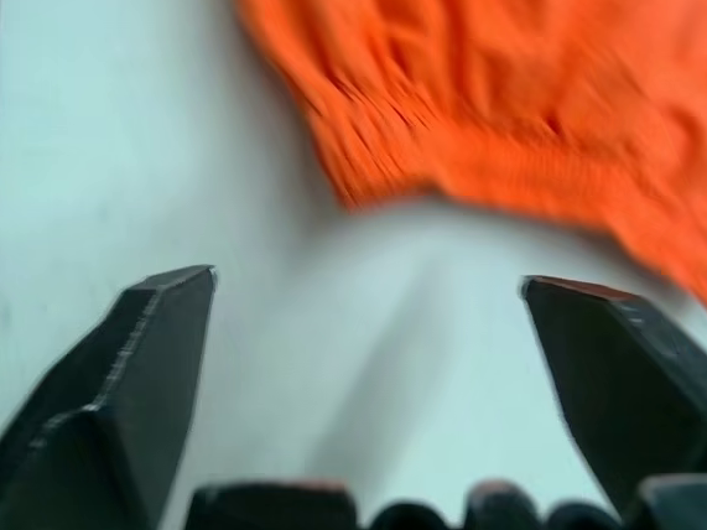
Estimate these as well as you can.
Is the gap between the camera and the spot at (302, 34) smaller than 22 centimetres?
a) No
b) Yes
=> b
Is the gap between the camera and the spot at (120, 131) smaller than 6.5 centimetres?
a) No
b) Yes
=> a
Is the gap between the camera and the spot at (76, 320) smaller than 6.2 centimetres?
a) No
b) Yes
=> a
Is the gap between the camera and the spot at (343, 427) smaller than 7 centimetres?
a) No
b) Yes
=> a
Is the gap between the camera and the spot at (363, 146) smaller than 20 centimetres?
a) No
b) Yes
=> b
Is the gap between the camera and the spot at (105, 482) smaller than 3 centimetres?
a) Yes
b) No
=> b
